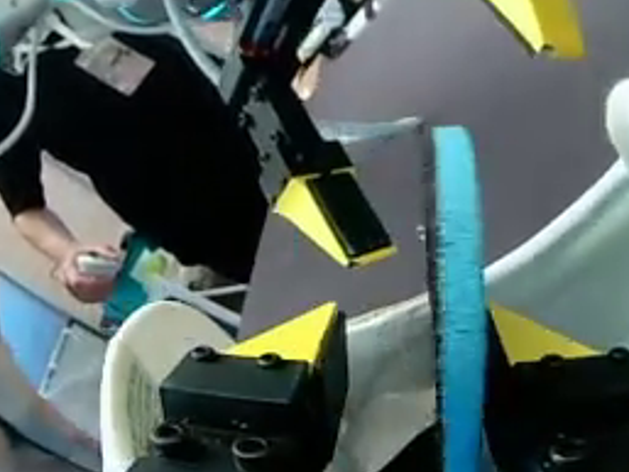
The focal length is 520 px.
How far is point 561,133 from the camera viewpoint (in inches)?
10.00

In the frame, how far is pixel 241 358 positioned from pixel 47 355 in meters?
2.659

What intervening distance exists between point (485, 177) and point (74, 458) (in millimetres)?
760

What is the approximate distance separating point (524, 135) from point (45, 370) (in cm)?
259.2

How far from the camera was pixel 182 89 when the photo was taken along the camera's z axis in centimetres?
89.7

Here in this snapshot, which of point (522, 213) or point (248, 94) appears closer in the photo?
point (248, 94)

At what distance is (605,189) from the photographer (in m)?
0.106

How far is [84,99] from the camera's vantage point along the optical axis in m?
0.838

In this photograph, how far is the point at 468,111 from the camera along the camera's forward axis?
1.183 ft

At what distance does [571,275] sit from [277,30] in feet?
0.439

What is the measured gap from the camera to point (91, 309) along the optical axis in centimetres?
249.4

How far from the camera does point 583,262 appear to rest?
0.395 ft

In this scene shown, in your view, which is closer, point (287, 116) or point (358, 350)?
point (358, 350)

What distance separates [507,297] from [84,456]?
819 mm

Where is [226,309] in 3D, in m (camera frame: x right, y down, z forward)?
(-0.366, 0.309, 2.102)

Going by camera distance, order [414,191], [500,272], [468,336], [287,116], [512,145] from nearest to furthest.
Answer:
[468,336], [500,272], [287,116], [512,145], [414,191]

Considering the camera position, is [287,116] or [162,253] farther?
[162,253]

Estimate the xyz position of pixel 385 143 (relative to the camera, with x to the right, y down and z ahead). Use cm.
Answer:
(6.7, -8.8, 48.1)

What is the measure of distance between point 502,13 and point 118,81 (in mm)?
882

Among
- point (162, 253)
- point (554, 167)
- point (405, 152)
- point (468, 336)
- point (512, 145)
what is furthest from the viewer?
point (162, 253)

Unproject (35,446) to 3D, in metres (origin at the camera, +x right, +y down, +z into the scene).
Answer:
(-0.443, 0.349, 0.677)

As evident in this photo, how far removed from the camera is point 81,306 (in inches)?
98.04

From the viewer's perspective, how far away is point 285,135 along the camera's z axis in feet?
0.579
